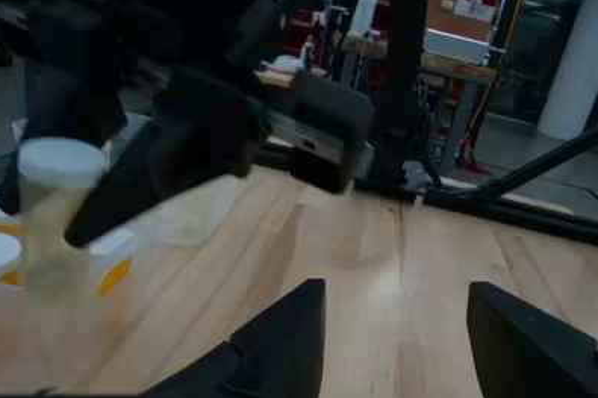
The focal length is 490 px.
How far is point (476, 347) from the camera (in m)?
0.10
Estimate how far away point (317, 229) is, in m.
0.58
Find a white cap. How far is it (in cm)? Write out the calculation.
Pixel: (61, 162)
Edge pixels: (18, 155), (103, 169)
Size in pixels = √((103 − 18)² + (169 − 155)²) = 86 px
Real size ≈ 2.9 cm
Distance from the camera = focal length × real size / size in pixels = 490 × 2.9 / 86 = 16.5 cm
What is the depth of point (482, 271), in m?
0.59
